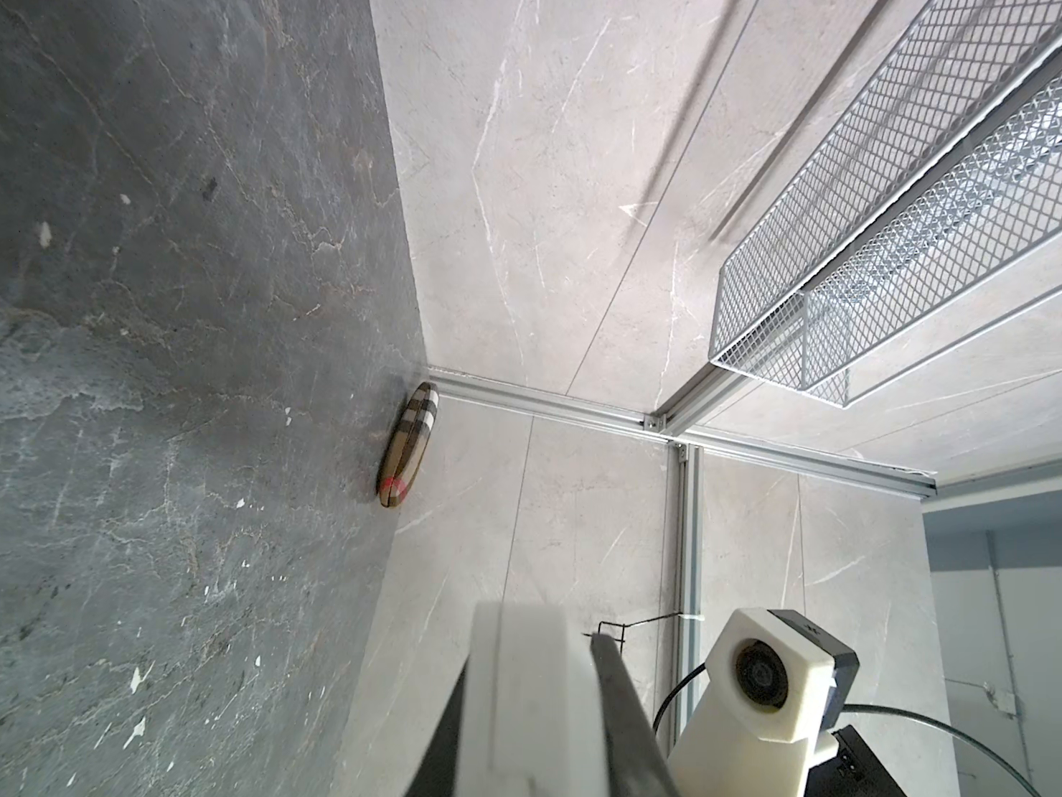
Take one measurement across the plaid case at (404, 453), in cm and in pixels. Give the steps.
Actual span: about 14.9 cm
Opposite edges: (385, 506), (431, 383)
Apparent span = sqrt((431 - 385)^2 + (506 - 383)^2) = 131 px
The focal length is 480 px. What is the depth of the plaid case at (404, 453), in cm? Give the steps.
Distance = focal length * actual span / apparent span = 480 * 14.9 / 131 = 54.6 cm
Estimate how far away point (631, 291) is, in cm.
54.6
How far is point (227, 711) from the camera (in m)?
0.271
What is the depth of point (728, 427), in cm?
84.7
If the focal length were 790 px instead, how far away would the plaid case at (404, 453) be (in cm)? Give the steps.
Distance = focal length * actual span / apparent span = 790 * 14.9 / 131 = 89.9 cm
